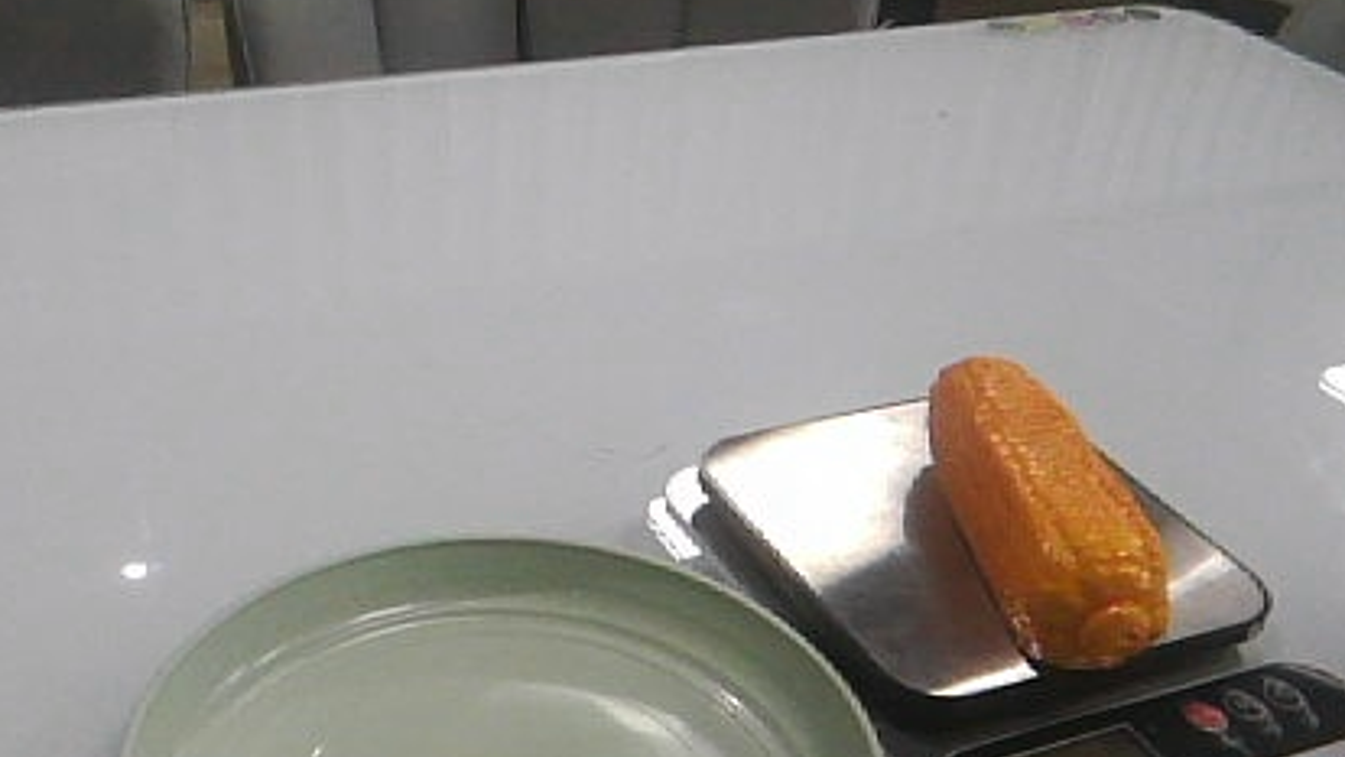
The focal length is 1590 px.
[request] Of left or right, which half of the picture contains the corn?
[reply] right
[request] If a marble started at the corn and rolled straight toward the right edge of the photo, would it cross the photo's centre line?
[reply] no
